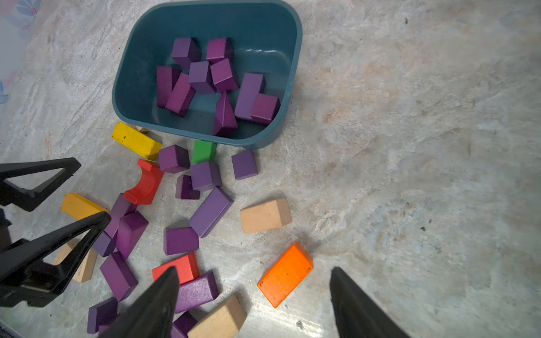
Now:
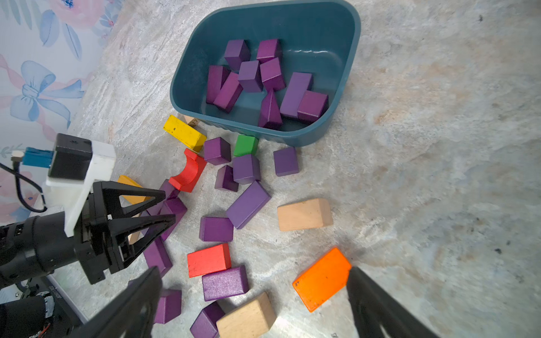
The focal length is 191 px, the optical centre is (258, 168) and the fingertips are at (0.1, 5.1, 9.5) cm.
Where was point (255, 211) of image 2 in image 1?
[219, 217]
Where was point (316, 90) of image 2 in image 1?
[268, 91]
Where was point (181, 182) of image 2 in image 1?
[137, 195]
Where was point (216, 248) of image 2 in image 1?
[183, 258]
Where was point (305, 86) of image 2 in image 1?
[257, 88]
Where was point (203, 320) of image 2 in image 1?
[174, 334]
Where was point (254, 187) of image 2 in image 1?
[215, 193]
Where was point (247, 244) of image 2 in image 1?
[213, 250]
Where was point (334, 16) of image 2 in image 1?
[277, 16]
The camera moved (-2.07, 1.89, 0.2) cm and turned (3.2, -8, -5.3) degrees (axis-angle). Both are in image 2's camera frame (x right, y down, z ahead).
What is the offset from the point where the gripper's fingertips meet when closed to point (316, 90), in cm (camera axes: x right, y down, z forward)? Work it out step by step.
In image 1: (268, 91)
Lens distortion: small
Without the rotation = (268, 91) rotated by (-3.2, 8, 5.3) degrees = (301, 104)
Disparity in x = 301 − 316 = -15 px
Pixels from centre = 301 − 258 = 43 px
Depth = (focal length × move right − pixels from centre × move ahead) / disparity = (191 × (-2.07) − 43 × 0.2) / (-15) = (-395.37 − 8.6) / (-15) = -403.97 / (-15) = 26.9 cm
Right of the camera ≈ 8.2 cm
Down from the camera ≈ -10.4 cm
Offset = (right, down, depth) − fingertips = (8.2, -10.4, 26.9) − (0.1, 5.1, 9.5) = (8.1, -15.5, 17.4) cm
Would the fingertips close on that exact spot? no
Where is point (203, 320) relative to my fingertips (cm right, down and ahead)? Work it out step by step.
In image 1: (174, 334)
Lens distortion: small
Without the rotation = (174, 334) rotated by (-3.2, 8, 5.3) degrees = (186, 336)
Disparity in x = 186 − 203 = -17 px
Pixels from centre = 186 − 258 = -72 px
Depth = (focal length × move right − pixels from centre × move ahead) / disparity = (191 × (-2.07) − (-72) × 0.2) / (-17) = (-395.37 − (-14.4)) / (-17) = -380.97 / (-17) = 22.4 cm
Right of the camera ≈ -6.4 cm
Down from the camera ≈ 16.7 cm
Offset = (right, down, depth) − fingertips = (-6.4, 16.7, 22.4) − (0.1, 5.1, 9.5) = (-6.5, 11.6, 12.9) cm
Would the fingertips close on that exact spot? no
